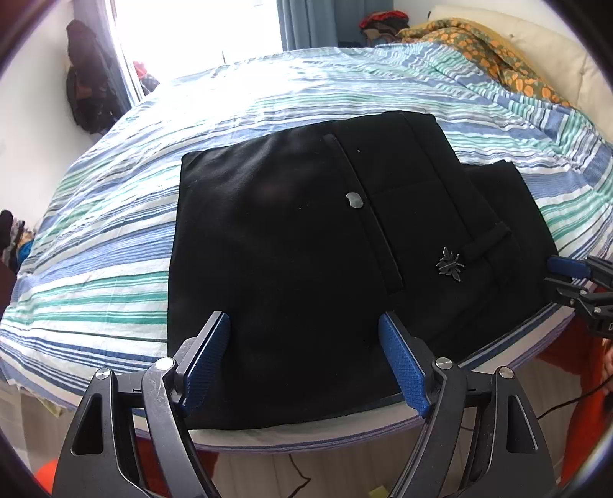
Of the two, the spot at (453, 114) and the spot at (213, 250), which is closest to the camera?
The spot at (213, 250)
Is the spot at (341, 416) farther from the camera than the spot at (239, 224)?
No
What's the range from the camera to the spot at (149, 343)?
143 millimetres
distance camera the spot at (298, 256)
134 millimetres
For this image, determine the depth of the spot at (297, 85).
529 millimetres
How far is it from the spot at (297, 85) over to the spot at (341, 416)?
692 millimetres
